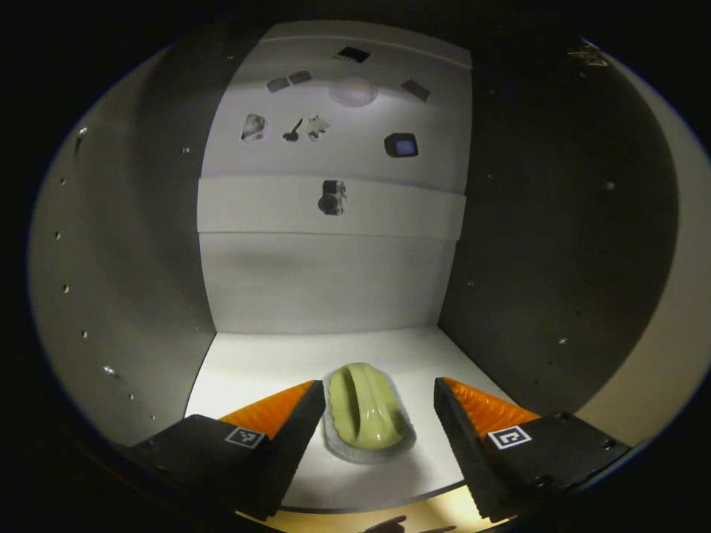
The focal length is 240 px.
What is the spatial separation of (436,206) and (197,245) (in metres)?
0.313

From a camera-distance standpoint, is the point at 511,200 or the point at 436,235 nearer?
the point at 511,200

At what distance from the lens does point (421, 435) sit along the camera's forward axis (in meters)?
0.152

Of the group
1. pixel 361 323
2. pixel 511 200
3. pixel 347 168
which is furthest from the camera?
pixel 361 323

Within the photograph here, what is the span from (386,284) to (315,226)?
13.1 centimetres

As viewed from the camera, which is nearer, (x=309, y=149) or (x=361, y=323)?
(x=309, y=149)

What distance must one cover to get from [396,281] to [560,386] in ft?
0.833

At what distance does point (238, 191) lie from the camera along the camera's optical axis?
0.794ft

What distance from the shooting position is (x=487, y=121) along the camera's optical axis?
22.4 centimetres

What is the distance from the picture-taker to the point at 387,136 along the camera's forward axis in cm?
25.3

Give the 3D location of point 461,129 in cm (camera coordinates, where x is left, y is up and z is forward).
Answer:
(-14.3, 22.3, 25.9)

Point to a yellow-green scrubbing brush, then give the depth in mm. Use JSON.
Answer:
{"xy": [365, 411], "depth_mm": 156}

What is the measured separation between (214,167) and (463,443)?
350 millimetres

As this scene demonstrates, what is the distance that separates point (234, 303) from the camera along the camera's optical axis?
29.0 centimetres

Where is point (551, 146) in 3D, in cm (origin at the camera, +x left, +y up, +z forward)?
(-18.4, 13.5, 14.1)

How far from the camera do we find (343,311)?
324mm

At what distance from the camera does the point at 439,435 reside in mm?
149

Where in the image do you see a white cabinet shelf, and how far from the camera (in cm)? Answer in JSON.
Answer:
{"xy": [254, 366], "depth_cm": 24.3}

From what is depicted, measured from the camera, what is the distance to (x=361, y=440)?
13.4 cm
